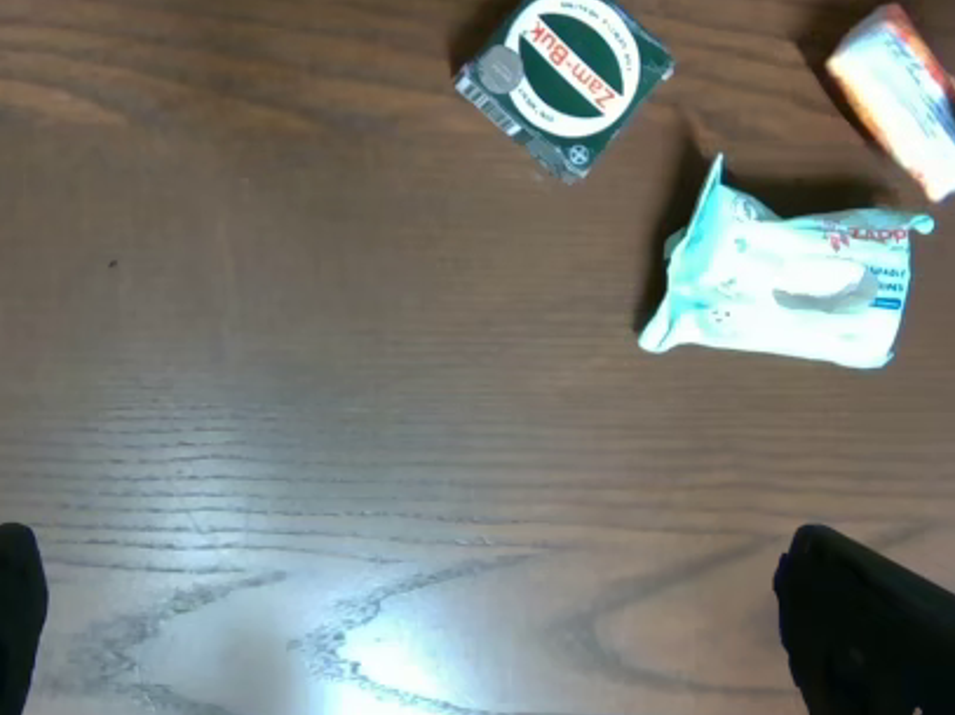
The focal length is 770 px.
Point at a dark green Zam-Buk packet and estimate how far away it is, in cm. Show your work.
Pixel: (569, 66)
Opposite edges: (511, 135), (621, 10)
Size in pixels = √((621 - 511)² + (135 - 10)²) = 167 px
Actual size ≈ 6.6 cm
Depth = focal length × actual size / size in pixels = 770 × 6.6 / 167 = 30.4 cm
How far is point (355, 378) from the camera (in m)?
0.316
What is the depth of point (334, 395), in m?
0.315
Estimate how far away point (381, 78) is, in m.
0.310
